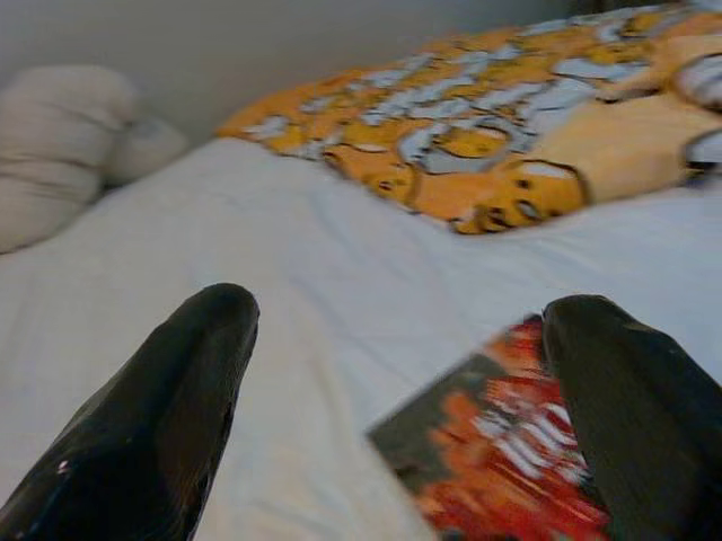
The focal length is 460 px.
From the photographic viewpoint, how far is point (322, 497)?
25.0 cm

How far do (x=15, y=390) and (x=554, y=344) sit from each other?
520mm

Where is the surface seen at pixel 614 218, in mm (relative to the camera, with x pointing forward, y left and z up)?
(382, -212, 46)

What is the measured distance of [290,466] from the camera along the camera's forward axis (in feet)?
0.893

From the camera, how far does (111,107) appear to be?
90.6 cm

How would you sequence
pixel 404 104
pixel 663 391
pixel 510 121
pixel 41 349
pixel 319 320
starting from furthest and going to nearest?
pixel 404 104 > pixel 510 121 > pixel 41 349 > pixel 319 320 > pixel 663 391

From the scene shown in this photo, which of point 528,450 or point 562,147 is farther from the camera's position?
point 562,147

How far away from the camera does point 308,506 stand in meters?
0.248

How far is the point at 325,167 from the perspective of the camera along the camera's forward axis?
69.4 cm

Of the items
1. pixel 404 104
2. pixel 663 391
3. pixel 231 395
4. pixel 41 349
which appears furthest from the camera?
pixel 404 104

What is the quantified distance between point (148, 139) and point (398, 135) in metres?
0.613

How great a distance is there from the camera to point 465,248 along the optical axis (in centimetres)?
41.2

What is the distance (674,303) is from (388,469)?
0.216 meters

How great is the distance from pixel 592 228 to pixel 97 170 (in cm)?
94.4

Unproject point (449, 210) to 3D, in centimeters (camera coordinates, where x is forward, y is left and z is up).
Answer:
(46.3, -8.6, 6.3)

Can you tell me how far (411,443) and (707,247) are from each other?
10.31 inches

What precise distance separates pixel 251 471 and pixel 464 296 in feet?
0.653

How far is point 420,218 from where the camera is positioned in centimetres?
48.0

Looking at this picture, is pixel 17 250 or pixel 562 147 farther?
pixel 17 250

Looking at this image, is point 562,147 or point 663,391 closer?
point 663,391

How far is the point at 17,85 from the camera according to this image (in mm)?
862

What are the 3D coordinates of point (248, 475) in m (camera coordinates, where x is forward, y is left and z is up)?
(0.275, 0.072, -0.125)

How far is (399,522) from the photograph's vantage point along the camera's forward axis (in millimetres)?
226
